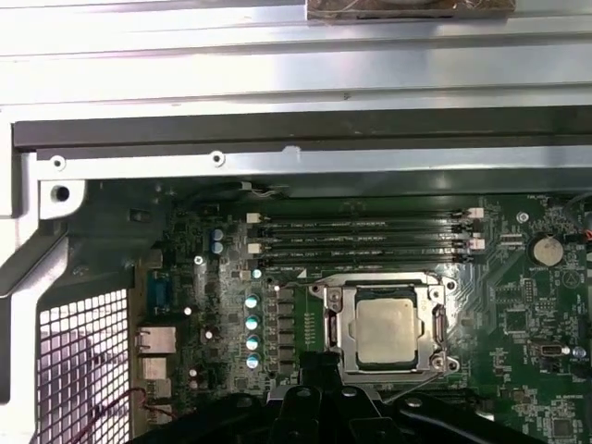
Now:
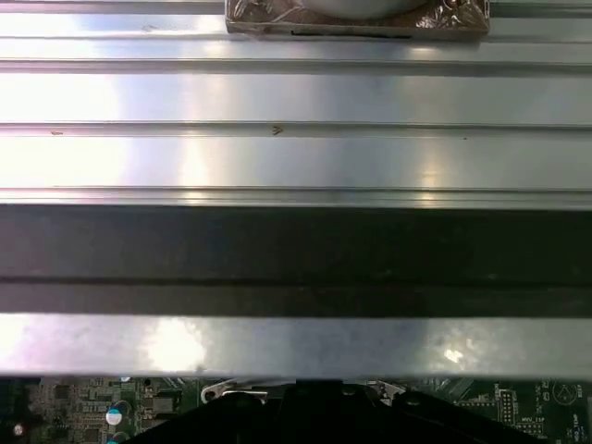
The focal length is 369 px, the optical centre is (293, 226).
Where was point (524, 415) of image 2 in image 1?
[541, 296]
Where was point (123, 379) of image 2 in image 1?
[252, 277]
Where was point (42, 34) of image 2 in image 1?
[162, 27]
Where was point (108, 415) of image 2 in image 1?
[247, 301]
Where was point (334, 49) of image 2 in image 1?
[391, 29]
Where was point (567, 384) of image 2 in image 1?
[573, 273]
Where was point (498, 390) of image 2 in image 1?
[522, 279]
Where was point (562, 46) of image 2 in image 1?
[575, 17]
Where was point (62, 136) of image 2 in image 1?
[182, 106]
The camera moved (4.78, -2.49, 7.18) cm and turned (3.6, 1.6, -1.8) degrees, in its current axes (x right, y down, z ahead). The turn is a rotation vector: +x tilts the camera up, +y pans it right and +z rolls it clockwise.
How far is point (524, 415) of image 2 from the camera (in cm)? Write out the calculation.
Same point in image 1: (541, 296)
Lens distortion: small
Without the rotation = (541, 296) rotated by (-3.6, -1.6, 1.8) degrees = (527, 326)
Parallax in y = 326 - 415 = -89 px
Pixels from centre = 326 - 226 = 100 px
Depth = (focal length * move down - pixels from centre * move ahead) / parallax = (369 * (-2.49) - 100 * 7.18) / (-89) = (-918.81 - 718) / (-89) = -1636.81 / (-89) = 18.4 cm
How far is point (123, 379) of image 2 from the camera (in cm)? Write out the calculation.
Same point in image 1: (252, 277)
Lens distortion: small
Without the rotation = (252, 277) rotated by (-3.6, -1.6, 1.8) degrees = (239, 300)
Parallax in x = 239 - 123 = 116 px
Pixels from centre = 239 - 293 = -54 px
Depth = (focal length * move right - pixels from centre * move ahead) / parallax = (369 * 4.78 - (-54) * 7.18) / 116 = (1763.82 - (-387.72)) / 116 = 2151.54 / 116 = 18.5 cm
